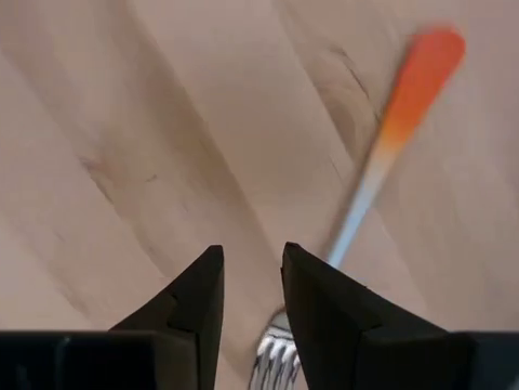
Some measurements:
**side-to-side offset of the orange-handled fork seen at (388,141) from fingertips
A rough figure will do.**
5 cm right

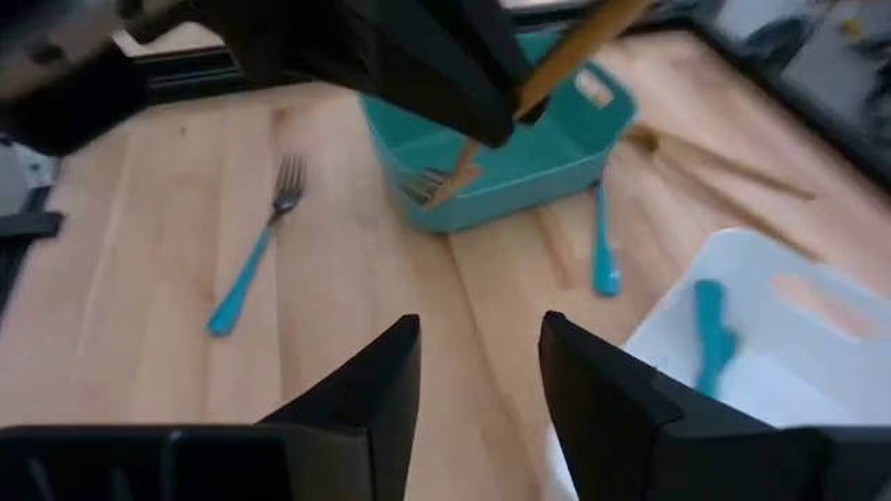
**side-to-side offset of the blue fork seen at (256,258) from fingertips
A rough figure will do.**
16 cm left

